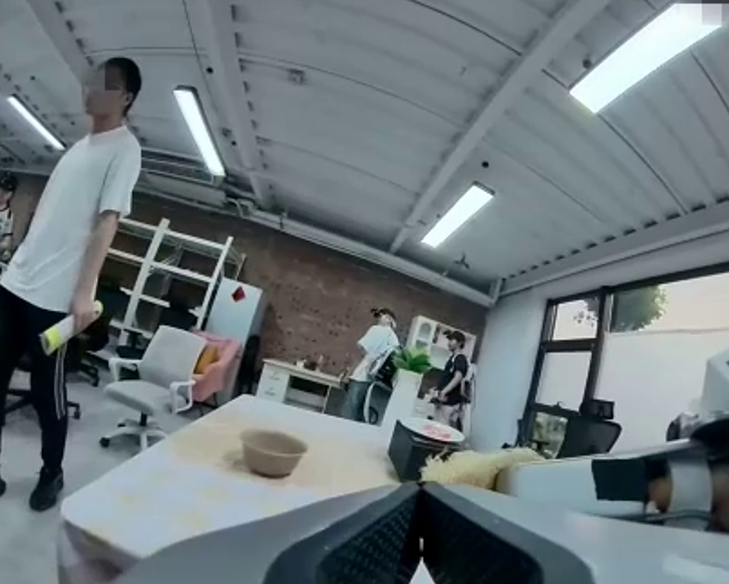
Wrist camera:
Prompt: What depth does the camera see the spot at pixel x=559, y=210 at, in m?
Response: It's 2.266 metres away.

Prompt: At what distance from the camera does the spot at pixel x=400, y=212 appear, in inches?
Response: Depth: 135.7 inches.

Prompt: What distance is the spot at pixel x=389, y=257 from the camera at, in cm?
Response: It's roughly 394.7 centimetres from the lens.

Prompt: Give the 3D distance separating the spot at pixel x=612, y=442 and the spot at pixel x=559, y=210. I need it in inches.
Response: About 86.7 inches.

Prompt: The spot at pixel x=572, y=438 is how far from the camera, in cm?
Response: 168.1 centimetres or so.

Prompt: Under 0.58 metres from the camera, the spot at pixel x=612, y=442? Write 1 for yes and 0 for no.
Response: 0

